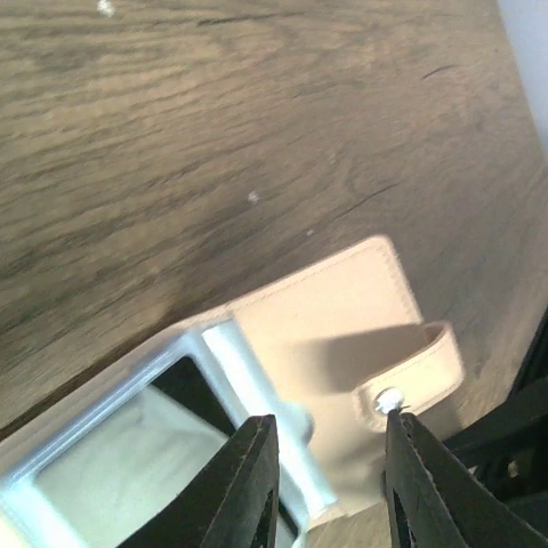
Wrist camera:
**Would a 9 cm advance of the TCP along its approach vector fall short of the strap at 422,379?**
Nope

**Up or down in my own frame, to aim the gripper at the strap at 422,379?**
Down

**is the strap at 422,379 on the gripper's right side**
Yep

